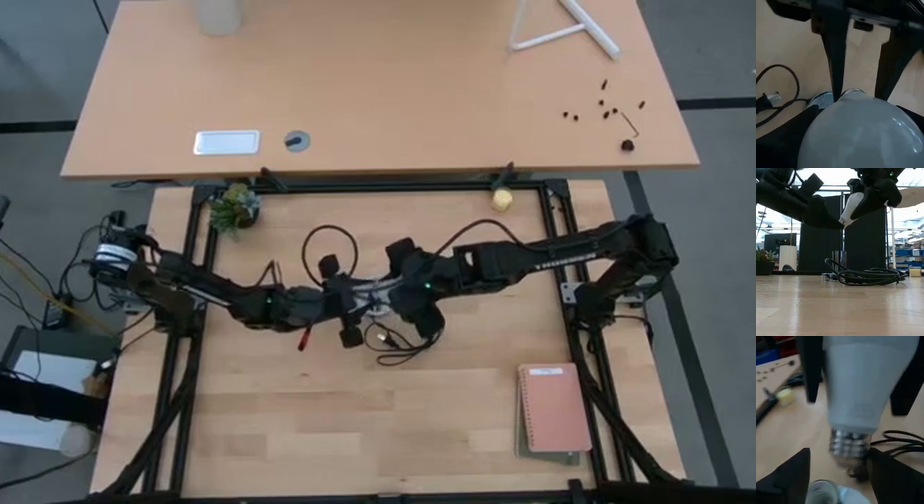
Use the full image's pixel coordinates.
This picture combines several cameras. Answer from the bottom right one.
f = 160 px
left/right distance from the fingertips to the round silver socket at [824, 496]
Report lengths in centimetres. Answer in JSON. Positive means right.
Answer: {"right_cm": -0.8}
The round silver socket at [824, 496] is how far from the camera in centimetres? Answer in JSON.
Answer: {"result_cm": 18.6}
